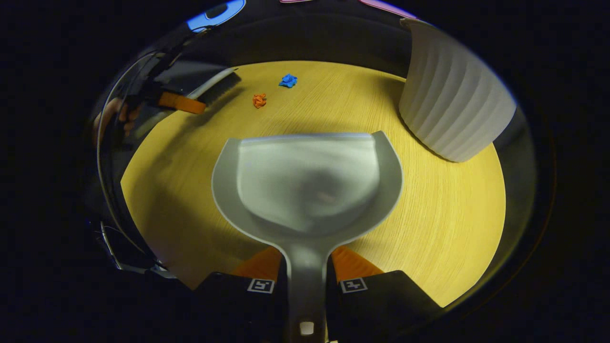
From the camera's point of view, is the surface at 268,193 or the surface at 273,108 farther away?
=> the surface at 273,108
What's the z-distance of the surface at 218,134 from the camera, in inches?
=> ~9.8 in
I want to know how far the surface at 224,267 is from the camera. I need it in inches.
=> ~5.7 in
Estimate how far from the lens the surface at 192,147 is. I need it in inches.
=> ~9.6 in
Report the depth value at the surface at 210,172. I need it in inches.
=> ~8.3 in
